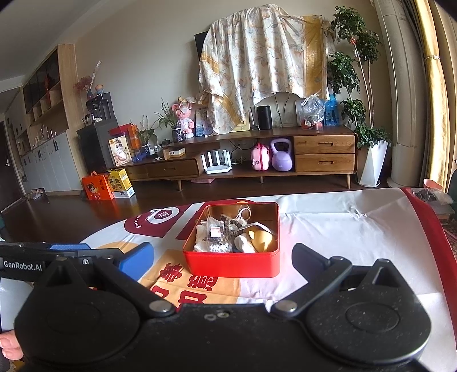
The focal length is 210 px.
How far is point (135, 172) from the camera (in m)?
2.093
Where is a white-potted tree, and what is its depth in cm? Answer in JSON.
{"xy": [340, 74], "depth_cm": 121.7}
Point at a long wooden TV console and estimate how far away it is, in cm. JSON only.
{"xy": [329, 150], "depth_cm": 144.0}
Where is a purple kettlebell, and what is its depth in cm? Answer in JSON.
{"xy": [281, 162], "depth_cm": 161.4}
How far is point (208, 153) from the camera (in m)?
1.916
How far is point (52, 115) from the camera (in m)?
2.384
